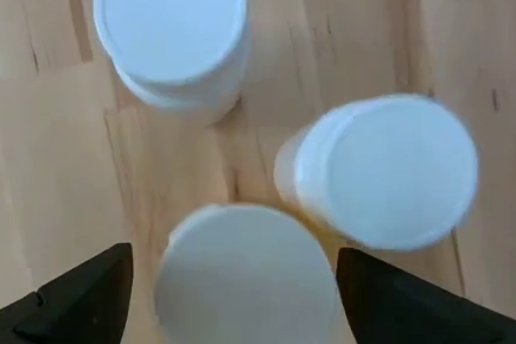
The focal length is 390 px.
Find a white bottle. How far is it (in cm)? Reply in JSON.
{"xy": [376, 167], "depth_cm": 8.6}
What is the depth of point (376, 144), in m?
0.086
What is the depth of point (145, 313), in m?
0.164
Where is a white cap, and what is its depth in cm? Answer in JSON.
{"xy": [247, 303], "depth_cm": 9.3}
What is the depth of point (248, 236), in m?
0.092
